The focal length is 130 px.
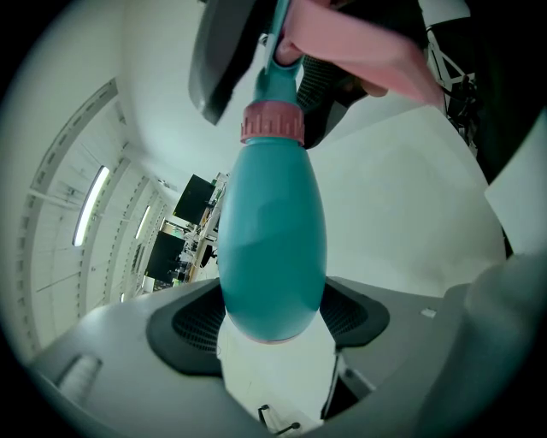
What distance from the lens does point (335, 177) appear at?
0.27 m

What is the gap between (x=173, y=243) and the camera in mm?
1360

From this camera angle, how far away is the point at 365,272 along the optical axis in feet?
0.51

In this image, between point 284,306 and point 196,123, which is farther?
point 196,123

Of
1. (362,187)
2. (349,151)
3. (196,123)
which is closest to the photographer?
(362,187)

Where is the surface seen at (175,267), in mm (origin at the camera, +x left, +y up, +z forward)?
(1214, -634, 1317)

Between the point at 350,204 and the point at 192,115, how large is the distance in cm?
156.0

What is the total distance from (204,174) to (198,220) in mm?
959

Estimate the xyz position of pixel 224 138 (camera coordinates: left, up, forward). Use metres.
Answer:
(0.523, 0.840, 1.207)

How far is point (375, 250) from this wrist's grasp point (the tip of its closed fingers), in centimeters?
14.9

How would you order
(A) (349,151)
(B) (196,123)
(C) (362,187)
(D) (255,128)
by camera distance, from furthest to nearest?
(B) (196,123)
(A) (349,151)
(C) (362,187)
(D) (255,128)

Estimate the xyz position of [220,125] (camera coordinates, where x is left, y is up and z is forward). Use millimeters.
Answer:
(520, 893, 1053)

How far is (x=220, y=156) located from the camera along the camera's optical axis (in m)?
1.51

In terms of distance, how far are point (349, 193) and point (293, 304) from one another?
23.5 centimetres

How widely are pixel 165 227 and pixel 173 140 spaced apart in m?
6.09

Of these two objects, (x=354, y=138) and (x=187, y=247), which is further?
(x=187, y=247)

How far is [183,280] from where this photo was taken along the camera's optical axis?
4.058ft

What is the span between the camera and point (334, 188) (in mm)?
259

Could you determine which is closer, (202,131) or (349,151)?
(349,151)

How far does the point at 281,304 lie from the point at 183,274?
5.650ft

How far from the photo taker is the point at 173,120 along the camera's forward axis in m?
1.01

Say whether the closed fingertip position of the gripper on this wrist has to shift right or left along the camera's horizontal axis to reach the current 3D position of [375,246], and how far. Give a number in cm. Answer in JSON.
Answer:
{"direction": "right", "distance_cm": 14.3}

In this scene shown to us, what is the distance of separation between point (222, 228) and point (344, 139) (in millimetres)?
373

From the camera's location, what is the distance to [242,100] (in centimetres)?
79.3

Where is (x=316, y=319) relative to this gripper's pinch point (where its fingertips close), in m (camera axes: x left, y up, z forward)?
(-0.066, -0.123, 0.070)

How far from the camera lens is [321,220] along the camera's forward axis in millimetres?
62

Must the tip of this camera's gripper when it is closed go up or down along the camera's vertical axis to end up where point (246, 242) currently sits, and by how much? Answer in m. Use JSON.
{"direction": "up", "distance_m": 0.042}
